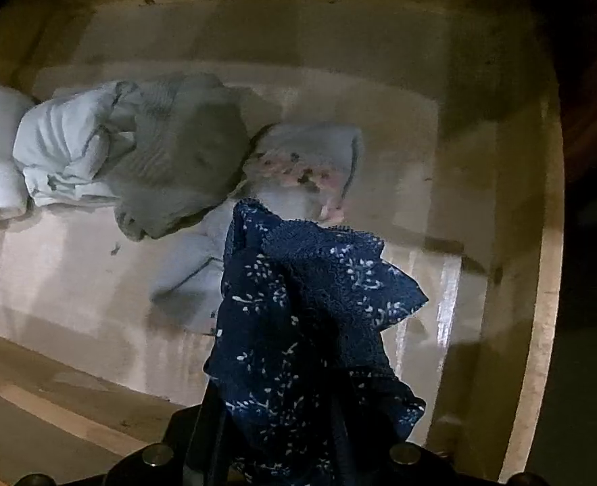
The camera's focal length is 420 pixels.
- camera range to the point at (409, 195): 22.1 cm
- far object the point at (414, 149) vs the point at (67, 34): the point at (67, 34)
- the point at (484, 409)-the point at (505, 457) closer to camera: the point at (505, 457)
- range to the point at (495, 101): 22.6 cm
- depth to the point at (34, 174): 22.1 cm
- the point at (484, 409) / the point at (414, 149) distance: 14.2 cm
- Distance (the point at (495, 101), the point at (67, 34)): 33.4 cm
